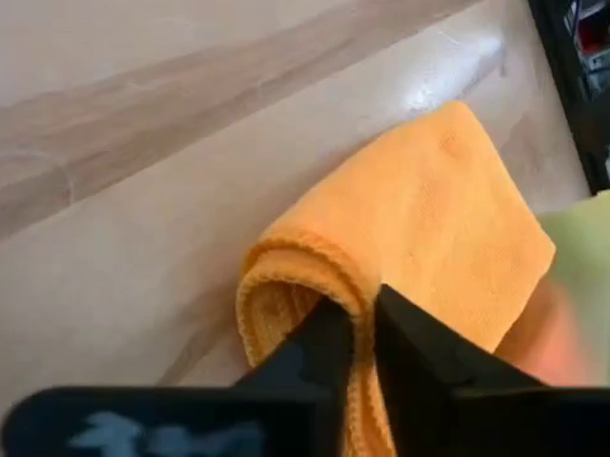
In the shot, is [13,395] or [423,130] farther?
[423,130]

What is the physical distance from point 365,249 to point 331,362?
0.145 ft

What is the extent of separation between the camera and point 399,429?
0.263 ft

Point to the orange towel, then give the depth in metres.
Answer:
(444, 229), 0.145 metres

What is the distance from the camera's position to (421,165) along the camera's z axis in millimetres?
148

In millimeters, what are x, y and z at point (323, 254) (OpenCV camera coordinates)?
(4, 6, 95)

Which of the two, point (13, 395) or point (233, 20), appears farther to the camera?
point (233, 20)

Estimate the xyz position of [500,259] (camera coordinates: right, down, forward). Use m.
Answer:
(0.080, 0.013, 0.166)

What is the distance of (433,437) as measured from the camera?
2.49 inches

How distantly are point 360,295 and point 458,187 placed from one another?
8.5cm

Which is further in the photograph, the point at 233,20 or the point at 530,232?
the point at 530,232

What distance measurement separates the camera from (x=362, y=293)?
9.5cm

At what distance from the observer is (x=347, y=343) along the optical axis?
8.6cm

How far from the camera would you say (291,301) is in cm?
10.6

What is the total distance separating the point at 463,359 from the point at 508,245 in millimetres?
125

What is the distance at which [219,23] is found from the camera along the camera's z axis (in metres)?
0.13

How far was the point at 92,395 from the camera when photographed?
0.115 feet

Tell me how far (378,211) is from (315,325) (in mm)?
51
